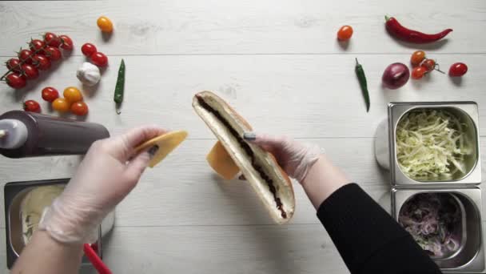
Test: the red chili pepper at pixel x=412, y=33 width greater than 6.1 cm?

No

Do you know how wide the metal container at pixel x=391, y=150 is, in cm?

About 17.7 cm across.

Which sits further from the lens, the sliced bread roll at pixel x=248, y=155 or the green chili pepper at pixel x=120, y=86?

The green chili pepper is deeper.

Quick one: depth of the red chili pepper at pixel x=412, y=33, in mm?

Roughly 678 mm from the viewpoint.

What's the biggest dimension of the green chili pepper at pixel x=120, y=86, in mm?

It comes to about 105 mm.

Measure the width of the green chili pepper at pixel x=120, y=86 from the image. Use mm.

Approximately 17 mm.

